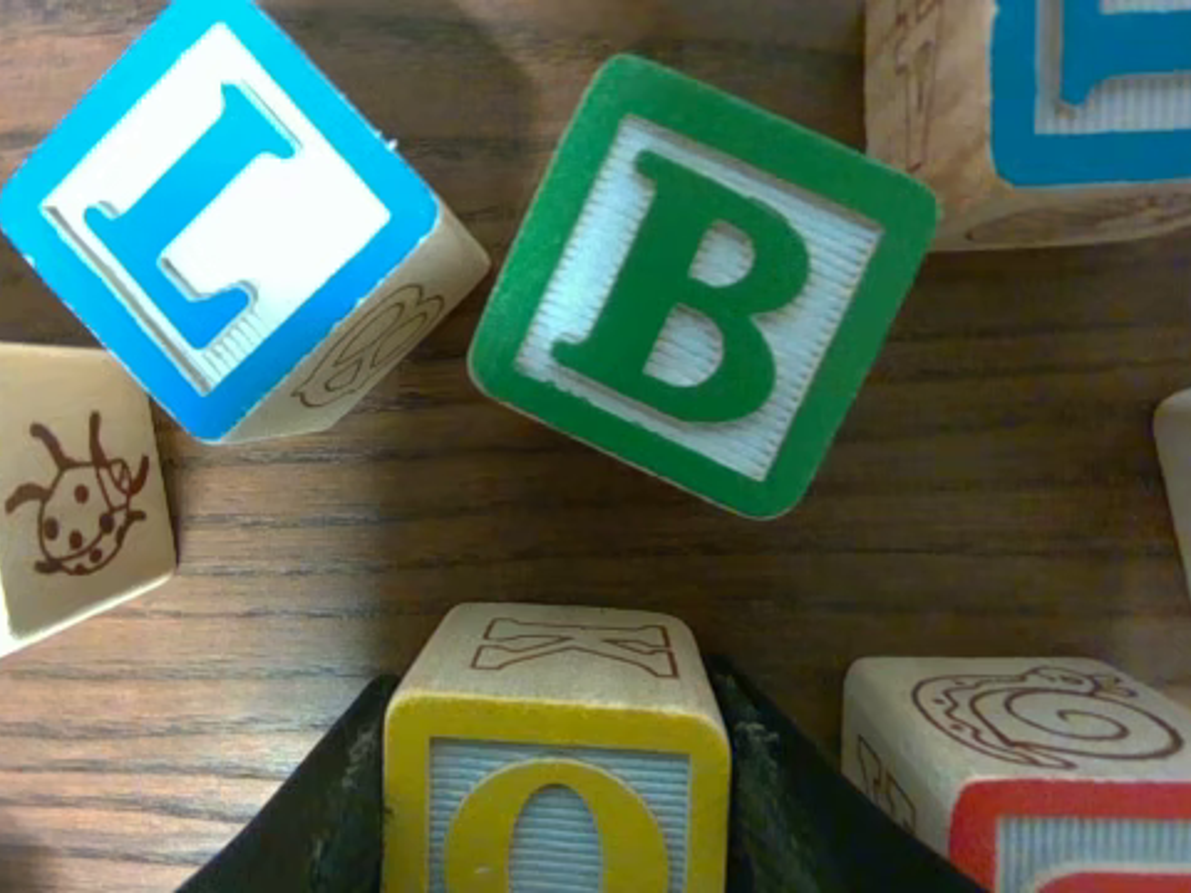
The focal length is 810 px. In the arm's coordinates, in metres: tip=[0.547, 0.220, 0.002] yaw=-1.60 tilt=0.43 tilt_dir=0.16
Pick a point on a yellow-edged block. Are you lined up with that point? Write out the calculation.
Yellow-edged block: at (557, 752)
Going straight down, the gripper lands at: (528, 738)
Error right in the picture ≈ 0.005 m
Error up in the picture ≈ 0.008 m
Picture right, in the arm's axes = (cos(yaw), sin(yaw)) = (cos(-1.60), sin(-1.60)) = (-0.029, -1.000)
Picture up, in the arm's axes = (-sin(yaw), cos(yaw)) = (1.000, -0.029)
Move = error right * picture right + error up * picture up = 0.005 * (-0.029, -1.000) + 0.008 * (1.000, -0.029) = (0.008, -0.005) m
New position = tip + move = (0.547, 0.220) + (0.008, -0.005) = (0.555, 0.215) m
Length of the move = sqrt(0.008^2 + (-0.005)^2) = 0.009 m
Lined up (within 0.02 m)? 0.009 < 0.02, so yes
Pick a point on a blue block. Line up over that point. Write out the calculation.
Blue block: at (172, 222)
Going straight down, the gripper lands at: (528, 738)
Error right in the picture ≈ -0.029 m
Error up in the picture ≈ 0.054 m
Picture right, in the arm's axes = (cos(yaw), sin(yaw)) = (cos(-1.60), sin(-1.60)) = (-0.029, -1.000)
Picture up, in the arm's axes = (-sin(yaw), cos(yaw)) = (1.000, -0.029)
Move = error right * picture right + error up * picture up = -0.029 * (-0.029, -1.000) + 0.054 * (1.000, -0.029) = (0.055, 0.027) m
New position = tip + move = (0.547, 0.220) + (0.055, 0.027) = (0.602, 0.247) m
Length of the move = sqrt(0.055^2 + 0.027^2) = 0.061 m
Already lined up (within 0.02 m)? 0.061 >= 0.02, so no
